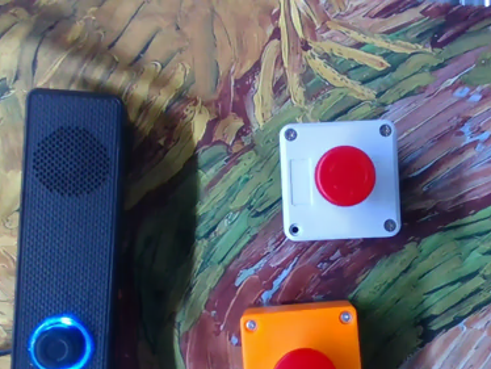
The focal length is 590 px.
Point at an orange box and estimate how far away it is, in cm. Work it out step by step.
Location: (299, 368)
Edges: (244, 364), (359, 355)
Span in pixels = sqrt((359 - 244)^2 + (364 - 355)^2) = 115 px
Real span ≈ 7.1 cm
Depth = focal length * real span / span in pixels = 590 * 7.1 / 115 = 36.4 cm
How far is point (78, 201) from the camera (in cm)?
36.7
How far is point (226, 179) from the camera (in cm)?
42.2
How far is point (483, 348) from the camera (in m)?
0.425
